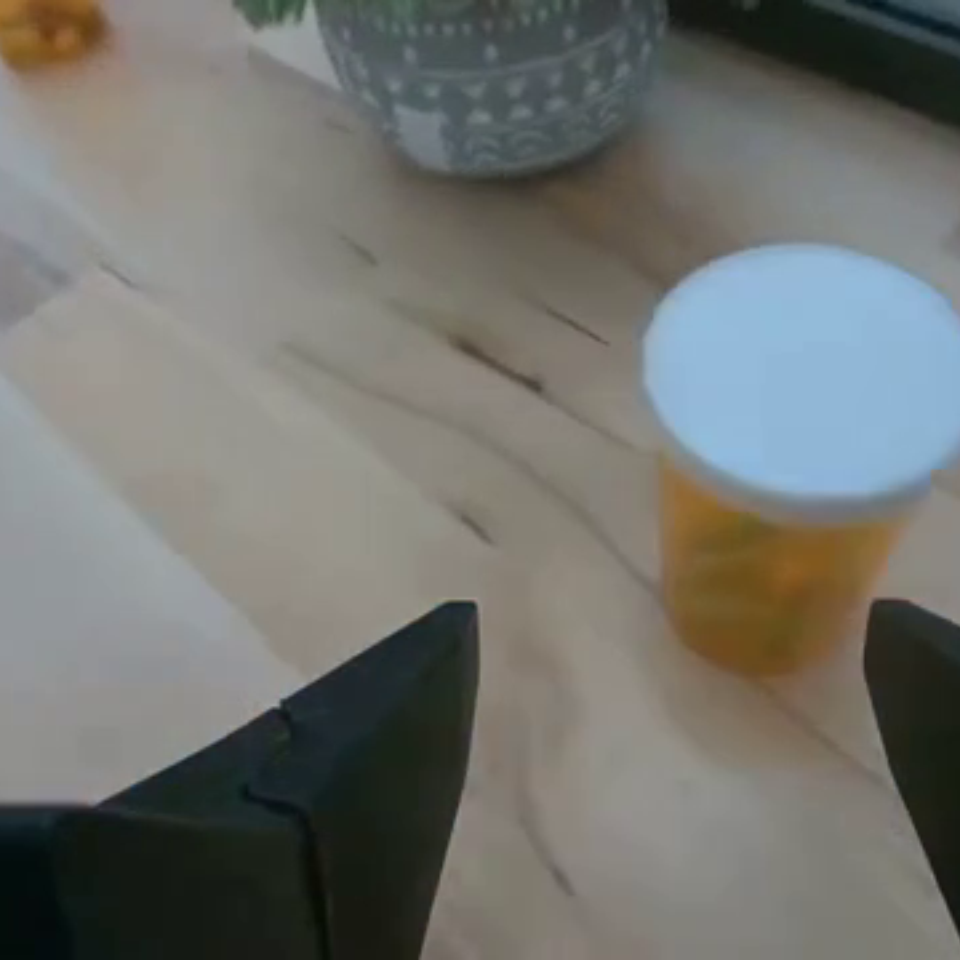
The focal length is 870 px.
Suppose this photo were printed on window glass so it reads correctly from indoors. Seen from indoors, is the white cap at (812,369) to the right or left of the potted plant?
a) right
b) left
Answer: a) right
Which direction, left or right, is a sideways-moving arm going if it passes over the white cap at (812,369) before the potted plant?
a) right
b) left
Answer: b) left
